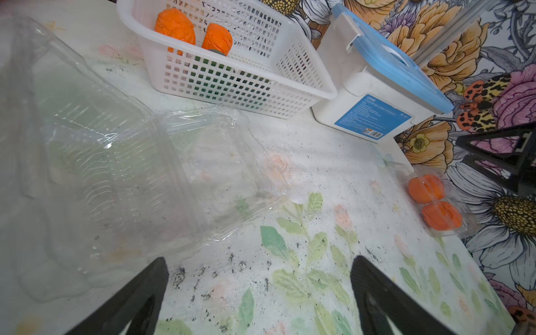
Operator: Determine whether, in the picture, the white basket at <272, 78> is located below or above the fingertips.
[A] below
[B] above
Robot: B
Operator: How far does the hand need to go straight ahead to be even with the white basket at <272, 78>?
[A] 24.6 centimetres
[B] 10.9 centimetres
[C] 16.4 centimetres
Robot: A
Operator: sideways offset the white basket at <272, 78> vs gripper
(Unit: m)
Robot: right: 0.016 metres
